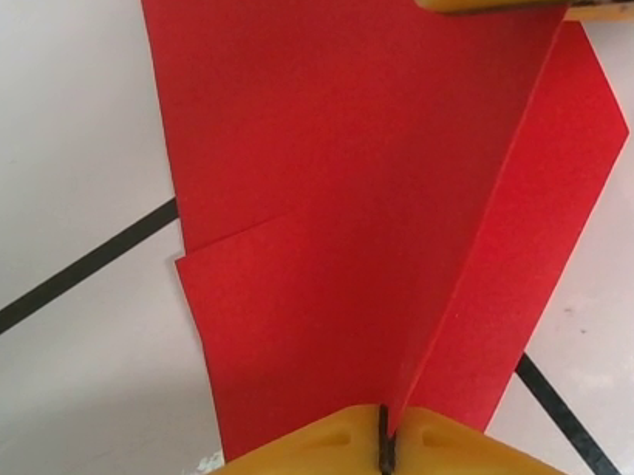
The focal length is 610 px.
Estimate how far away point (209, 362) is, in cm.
11.2
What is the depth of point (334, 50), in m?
0.128
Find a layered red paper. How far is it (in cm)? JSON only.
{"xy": [390, 166], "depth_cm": 12.2}
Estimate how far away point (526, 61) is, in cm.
13.0
